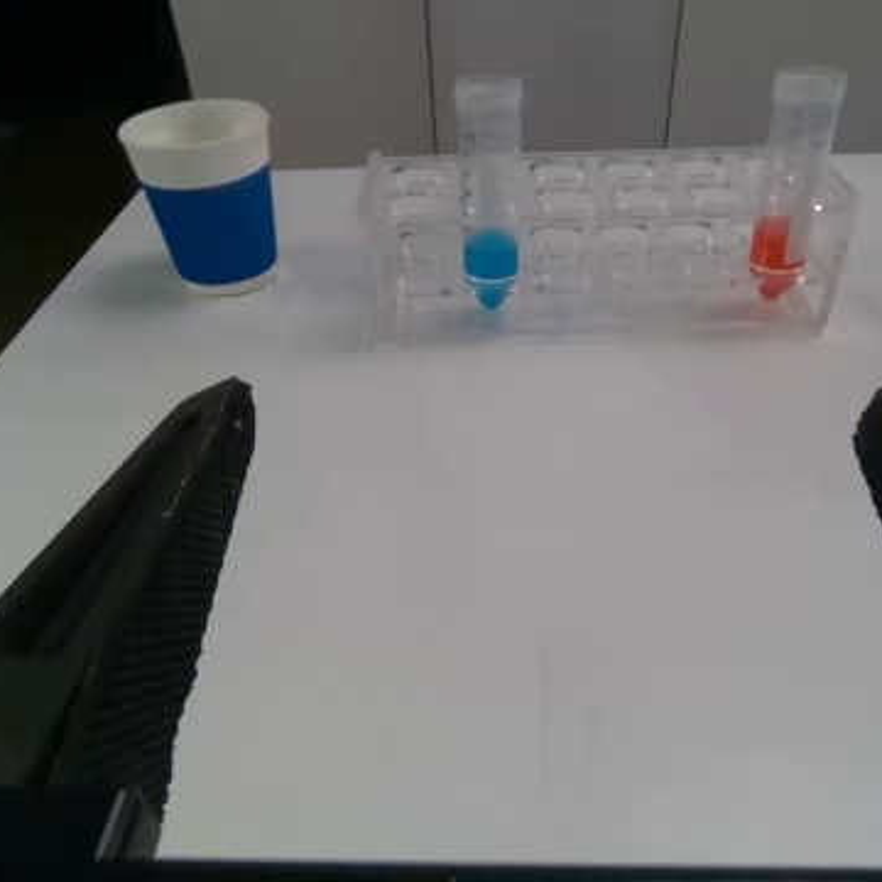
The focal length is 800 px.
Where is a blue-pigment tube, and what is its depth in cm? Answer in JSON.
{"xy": [488, 221], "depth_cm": 39.0}
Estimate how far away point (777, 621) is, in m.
0.277
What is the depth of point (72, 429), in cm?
37.3
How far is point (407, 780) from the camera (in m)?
0.237
